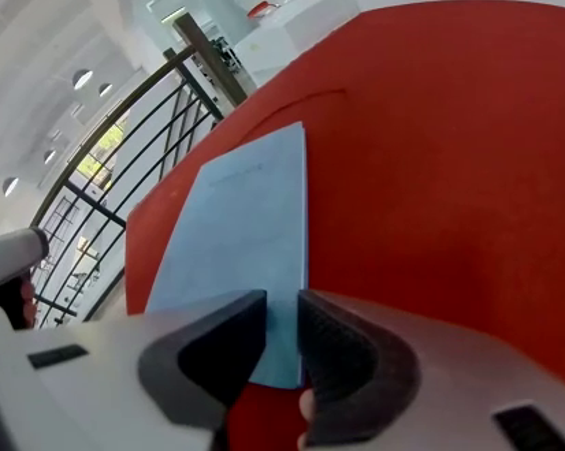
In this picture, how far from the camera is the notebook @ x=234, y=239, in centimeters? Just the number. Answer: 15.5
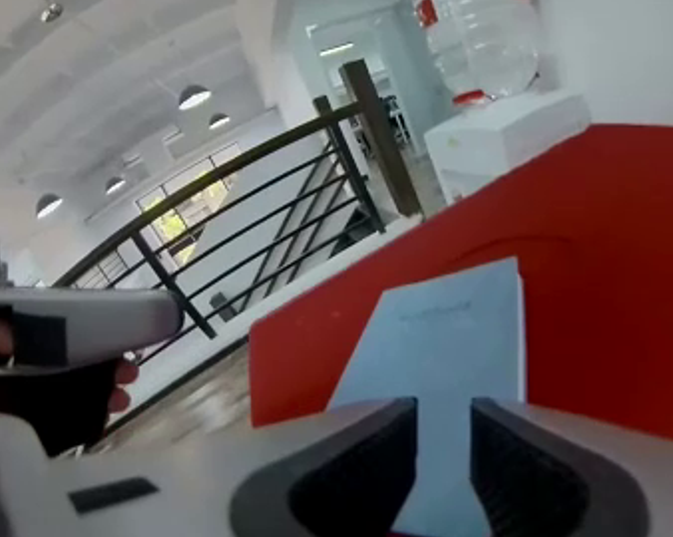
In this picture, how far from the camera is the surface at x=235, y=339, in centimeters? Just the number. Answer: 214.3
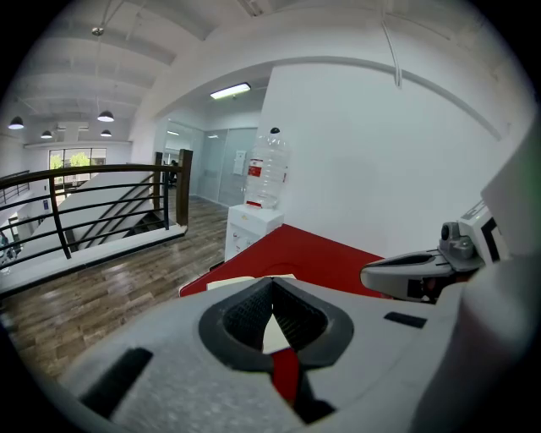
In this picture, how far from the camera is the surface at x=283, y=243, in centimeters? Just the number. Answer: 66.1
